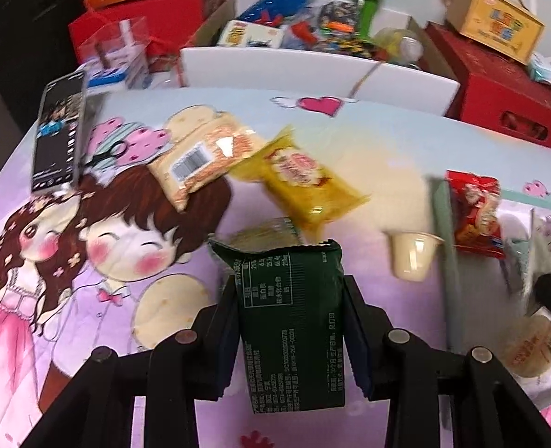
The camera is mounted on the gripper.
camera proximity the cartoon cloth at (57, 309) vs the green packet at (292, 322):
the green packet
measured depth of the spot at (434, 425):
44 mm
the spot at (336, 166) distance from lens:
278 mm
deeper object, the spot at (527, 258) vs the spot at (432, 365):
the spot at (527, 258)
farther one between the spot at (462, 292) and the spot at (235, 109):
the spot at (235, 109)
Euclidean distance the spot at (432, 365) to the cartoon cloth at (57, 309):
281 mm
the spot at (368, 352) depth (from camera):
75 mm
real distance the spot at (336, 166) to the green packet at (292, 322):
208 mm
